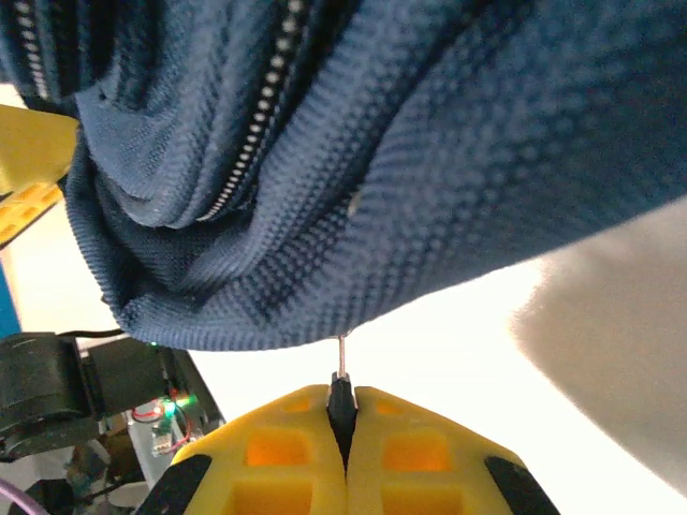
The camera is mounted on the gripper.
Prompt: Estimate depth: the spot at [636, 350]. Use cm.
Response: 7.8 centimetres

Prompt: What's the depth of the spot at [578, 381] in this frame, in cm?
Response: 8.8 centimetres

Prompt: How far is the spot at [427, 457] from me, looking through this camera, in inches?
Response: 2.8 inches

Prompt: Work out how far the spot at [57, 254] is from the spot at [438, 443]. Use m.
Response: 0.713 metres

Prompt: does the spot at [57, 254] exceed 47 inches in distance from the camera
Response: No

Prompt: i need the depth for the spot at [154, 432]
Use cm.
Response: 38.4 centimetres

